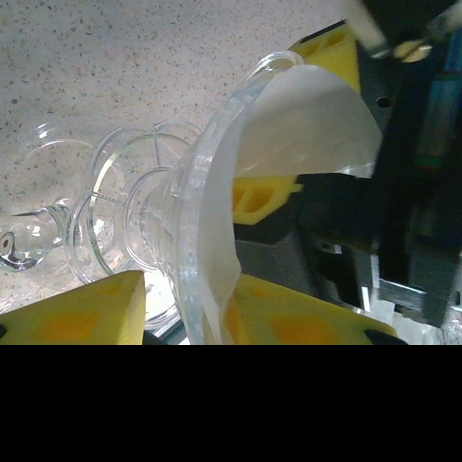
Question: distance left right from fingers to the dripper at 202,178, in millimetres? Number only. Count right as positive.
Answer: 4

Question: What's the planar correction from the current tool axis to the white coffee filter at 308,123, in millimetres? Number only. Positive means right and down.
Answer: [45, -25]

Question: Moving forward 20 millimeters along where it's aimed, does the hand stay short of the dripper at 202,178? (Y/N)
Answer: N

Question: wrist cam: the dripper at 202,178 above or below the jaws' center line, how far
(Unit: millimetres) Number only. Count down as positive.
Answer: -28

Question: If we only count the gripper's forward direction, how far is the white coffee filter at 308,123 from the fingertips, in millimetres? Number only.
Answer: 56

